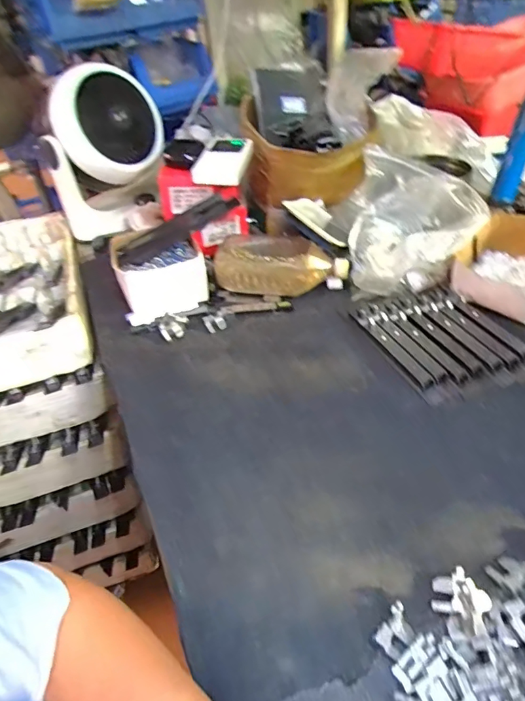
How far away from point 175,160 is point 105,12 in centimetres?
38.5

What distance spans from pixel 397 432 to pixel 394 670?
23.3 cm

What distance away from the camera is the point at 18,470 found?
0.742 metres

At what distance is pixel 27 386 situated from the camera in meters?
0.715

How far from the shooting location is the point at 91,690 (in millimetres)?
312

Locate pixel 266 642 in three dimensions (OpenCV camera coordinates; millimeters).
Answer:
(3, 231, 373)

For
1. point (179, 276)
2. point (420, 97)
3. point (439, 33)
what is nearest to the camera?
point (179, 276)

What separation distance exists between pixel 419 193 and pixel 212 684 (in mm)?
632

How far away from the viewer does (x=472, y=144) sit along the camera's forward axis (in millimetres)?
895

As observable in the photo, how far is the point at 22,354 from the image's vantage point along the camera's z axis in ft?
2.208

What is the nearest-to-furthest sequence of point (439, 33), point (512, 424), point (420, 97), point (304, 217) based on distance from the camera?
point (512, 424) → point (304, 217) → point (439, 33) → point (420, 97)

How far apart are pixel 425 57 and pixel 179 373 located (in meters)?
0.890

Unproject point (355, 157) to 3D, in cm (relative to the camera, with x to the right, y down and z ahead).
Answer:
(16.0, -33.3, 81.1)

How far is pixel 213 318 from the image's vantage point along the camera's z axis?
707 millimetres

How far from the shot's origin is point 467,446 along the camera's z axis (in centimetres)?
51.0

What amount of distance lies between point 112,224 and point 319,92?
1.678 ft

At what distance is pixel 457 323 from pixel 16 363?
631 mm

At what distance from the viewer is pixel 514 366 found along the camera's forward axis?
594mm

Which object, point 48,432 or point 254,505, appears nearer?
point 254,505

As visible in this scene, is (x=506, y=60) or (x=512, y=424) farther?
(x=506, y=60)

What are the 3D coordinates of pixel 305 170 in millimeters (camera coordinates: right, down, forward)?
(75, -315, 820)

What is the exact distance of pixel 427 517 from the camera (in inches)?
17.77

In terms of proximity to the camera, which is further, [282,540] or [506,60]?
[506,60]
